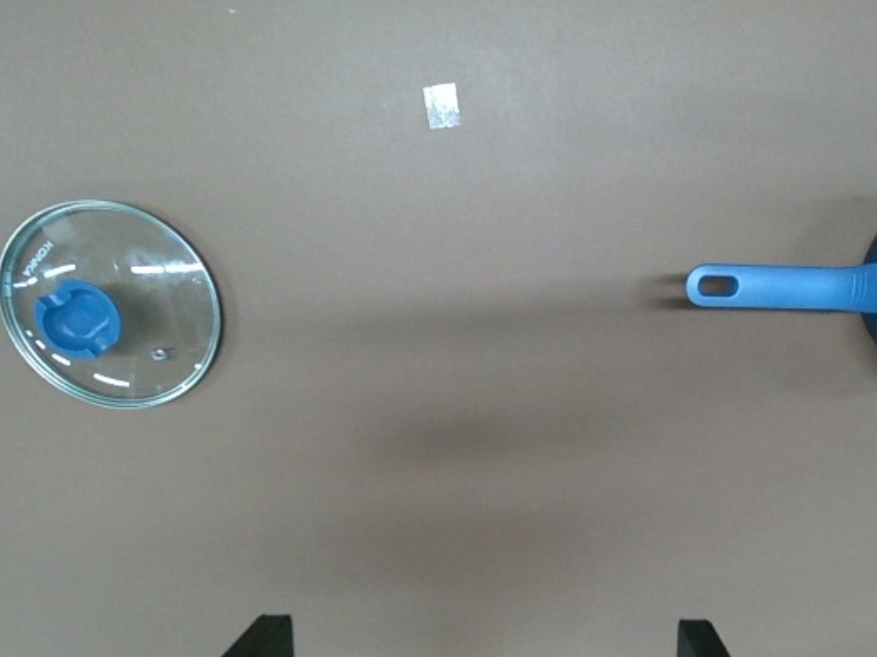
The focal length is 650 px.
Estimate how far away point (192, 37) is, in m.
0.479
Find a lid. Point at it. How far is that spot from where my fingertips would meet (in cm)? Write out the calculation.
Where the fingertips would meet: pixel (489, 629), depth ≈ 16.4 cm
Lid: pixel (109, 300), depth ≈ 49.7 cm
Forward = object depth − fingertip depth = 49.7 − 16.4 = 33.3 cm
Right of the fingertips ≈ -31.4 cm
Down from the fingertips ≈ -12.7 cm
Total distance = √(forward² + right² + down²) = √(33.3² + (-31.4)² + (-12.7)²) = 47.5 cm
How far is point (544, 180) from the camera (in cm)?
52.2
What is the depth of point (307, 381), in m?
0.563
